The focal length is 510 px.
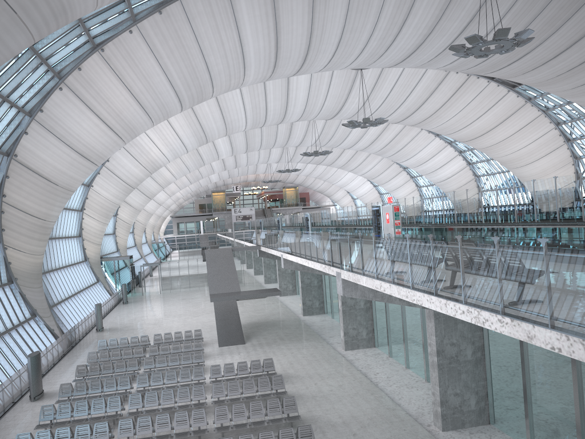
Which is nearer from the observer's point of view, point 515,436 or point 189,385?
point 515,436

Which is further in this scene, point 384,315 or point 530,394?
point 384,315

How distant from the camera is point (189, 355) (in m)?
22.8

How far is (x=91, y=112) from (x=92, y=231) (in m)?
22.0

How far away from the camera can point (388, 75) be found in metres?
45.6

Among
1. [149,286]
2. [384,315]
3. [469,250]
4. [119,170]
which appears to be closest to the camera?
[469,250]

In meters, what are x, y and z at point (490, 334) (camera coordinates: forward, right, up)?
(15.01, 5.86, -3.41)

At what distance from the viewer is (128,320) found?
3744cm

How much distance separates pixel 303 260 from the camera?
19.7 meters

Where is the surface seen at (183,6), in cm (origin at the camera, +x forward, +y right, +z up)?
(2396, -517, 1007)

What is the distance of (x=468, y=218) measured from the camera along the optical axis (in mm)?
19266

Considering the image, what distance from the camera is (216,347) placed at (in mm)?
27013

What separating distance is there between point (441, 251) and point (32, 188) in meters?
24.7

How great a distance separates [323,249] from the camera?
53.4 ft

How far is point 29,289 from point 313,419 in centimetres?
1983

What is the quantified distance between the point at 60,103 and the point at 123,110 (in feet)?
11.4

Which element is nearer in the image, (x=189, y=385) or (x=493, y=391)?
(x=493, y=391)

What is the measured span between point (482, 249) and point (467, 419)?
33.0 feet

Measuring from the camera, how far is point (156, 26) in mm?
24323

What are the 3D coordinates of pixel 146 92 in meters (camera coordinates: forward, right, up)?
(27.42, -7.90, 6.85)

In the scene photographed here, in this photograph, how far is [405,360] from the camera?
2139 cm

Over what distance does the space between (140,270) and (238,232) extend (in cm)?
1108

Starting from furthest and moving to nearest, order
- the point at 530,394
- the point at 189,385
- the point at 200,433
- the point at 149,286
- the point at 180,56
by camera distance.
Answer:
1. the point at 149,286
2. the point at 180,56
3. the point at 189,385
4. the point at 200,433
5. the point at 530,394
